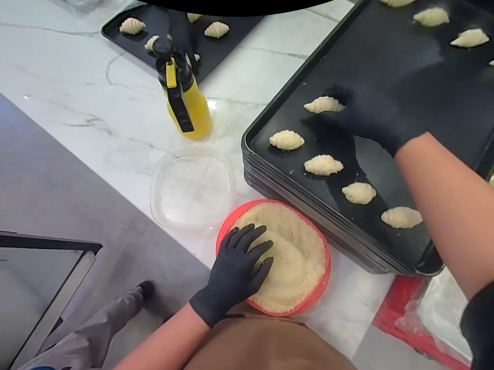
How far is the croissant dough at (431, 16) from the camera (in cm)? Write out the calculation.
Endpoints: (415, 20), (447, 11)
Physical size ~ 7.6 cm
Apparent size = sqrt((447 - 415)**2 + (20 - 11)**2) = 33 px
Focal length ~ 230 px
Distance = focal length * physical size / apparent size = 230 * 7.6 / 33 = 53.0 cm
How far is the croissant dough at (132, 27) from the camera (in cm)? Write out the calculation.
Endpoints: (119, 26), (146, 26)
Physical size ~ 8.6 cm
Apparent size = 146 - 119 = 27 px
Distance = focal length * physical size / apparent size = 230 * 8.6 / 27 = 73.3 cm
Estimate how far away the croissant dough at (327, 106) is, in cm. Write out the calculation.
Endpoints: (304, 108), (342, 104)
Physical size ~ 7.2 cm
Apparent size = sqrt((342 - 304)**2 + (108 - 104)**2) = 38 px
Distance = focal length * physical size / apparent size = 230 * 7.2 / 38 = 43.6 cm
